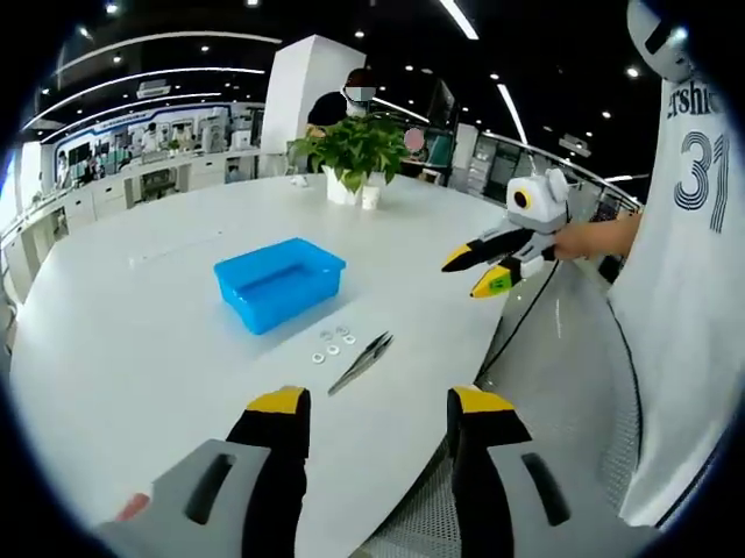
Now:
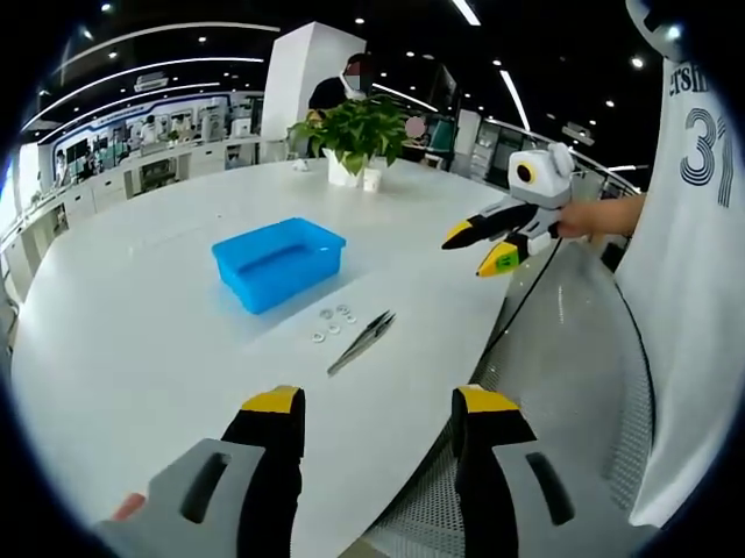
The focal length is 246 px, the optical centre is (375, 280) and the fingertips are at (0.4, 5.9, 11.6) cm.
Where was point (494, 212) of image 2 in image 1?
[492, 236]
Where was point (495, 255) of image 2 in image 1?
[488, 277]
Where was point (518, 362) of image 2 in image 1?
[514, 383]
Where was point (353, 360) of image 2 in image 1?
[353, 380]
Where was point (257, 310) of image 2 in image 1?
[259, 331]
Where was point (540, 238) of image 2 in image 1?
[533, 262]
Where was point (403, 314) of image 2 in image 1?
[400, 335]
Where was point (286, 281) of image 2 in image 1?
[287, 302]
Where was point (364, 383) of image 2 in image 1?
[364, 403]
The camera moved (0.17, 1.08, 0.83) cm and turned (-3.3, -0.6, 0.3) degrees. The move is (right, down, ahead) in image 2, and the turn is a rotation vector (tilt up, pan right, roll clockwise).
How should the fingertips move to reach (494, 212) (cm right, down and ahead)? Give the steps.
Same point in image 1: (492, 236)
Lens distortion: too large to triangulate
Estimated depth: about 27.7 cm
Right of the camera: about 15.0 cm
Down from the camera: about -8.7 cm
From the fingertips = (right, down, depth) - fingertips = (15.0, -8.7, 27.7) - (0.4, 5.9, 11.6) = (14.6, -14.6, 16.1) cm
Between the fingers? no
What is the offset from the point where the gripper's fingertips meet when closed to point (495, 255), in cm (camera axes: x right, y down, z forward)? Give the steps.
Same point in image 1: (488, 277)
Lens distortion: small
Without the rotation = (488, 277) rotated by (3.3, 0.6, -0.3) degrees = (491, 262)
Parallax in y = 262 - 255 = 7 px, too small to triangulate
Estimated depth: about 23.0 cm
Right of the camera: about 12.2 cm
Down from the camera: about -2.6 cm
From the fingertips = (right, down, depth) - fingertips = (12.2, -2.6, 23.0) - (0.4, 5.9, 11.6) = (11.8, -8.5, 11.4) cm
Between the fingers? no
